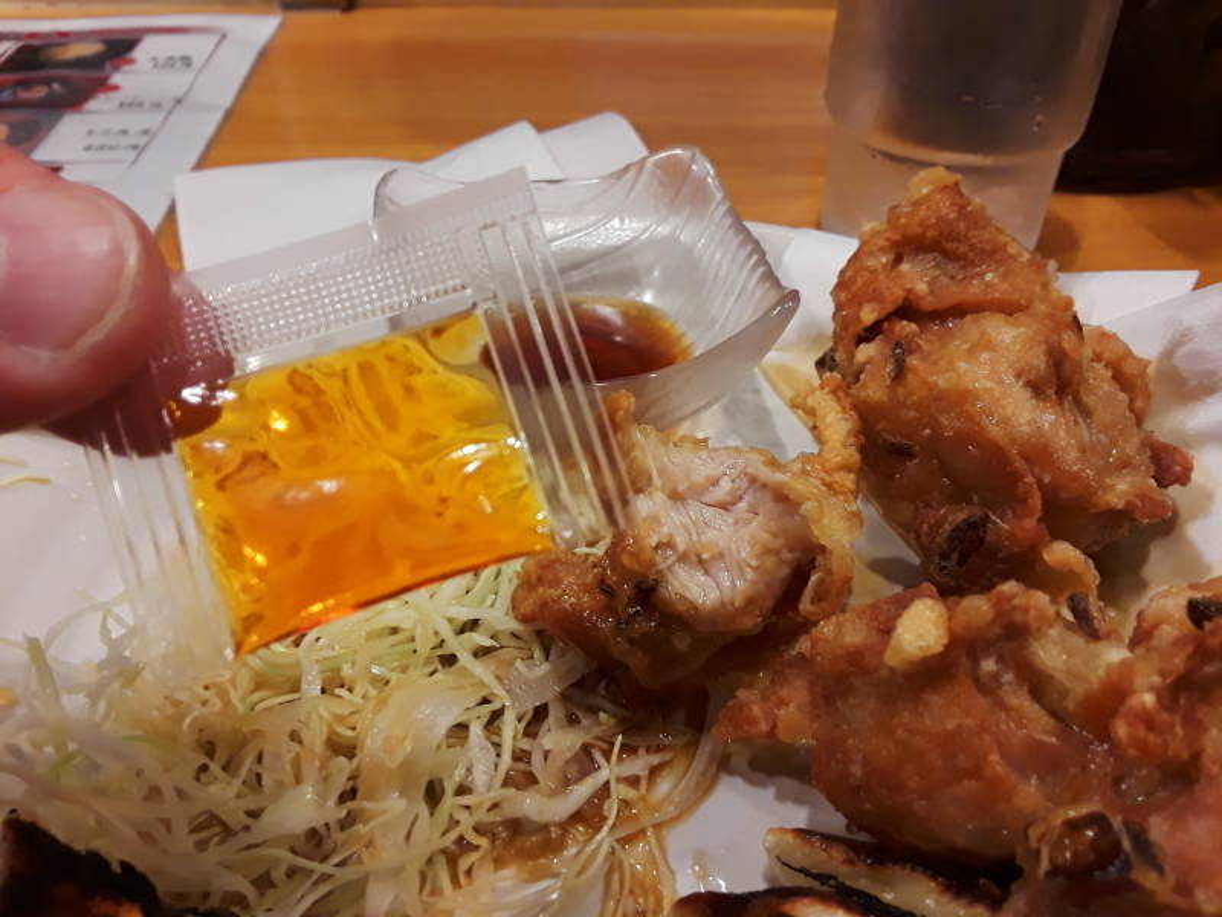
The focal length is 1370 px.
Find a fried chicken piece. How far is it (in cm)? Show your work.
Position in the image: (989, 396)
Opposite edges: (885, 225), (1089, 552)
Apparent size = sqrt((1089 - 885)**2 + (552 - 225)**2) = 385 px
Physical size ~ 5.2 cm
Depth = focal length * physical size / apparent size = 1370 * 5.2 / 385 = 18.5 cm
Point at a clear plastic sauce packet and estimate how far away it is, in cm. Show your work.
Position in the image: (359, 425)
Opposite edges: (121, 549), (570, 315)
Apparent size = sqrt((570 - 121)**2 + (549 - 315)**2) = 506 px
Physical size ~ 6.1 cm
Depth = focal length * physical size / apparent size = 1370 * 6.1 / 506 = 16.5 cm
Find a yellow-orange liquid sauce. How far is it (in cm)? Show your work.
Position in the image: (356, 477)
Opposite edges: (203, 526), (512, 428)
Apparent size = sqrt((512 - 203)**2 + (526 - 428)**2) = 324 px
Physical size ~ 3.8 cm
Depth = focal length * physical size / apparent size = 1370 * 3.8 / 324 = 16.1 cm
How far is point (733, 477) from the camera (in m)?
0.179
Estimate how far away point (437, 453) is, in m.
0.164
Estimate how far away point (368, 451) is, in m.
0.162
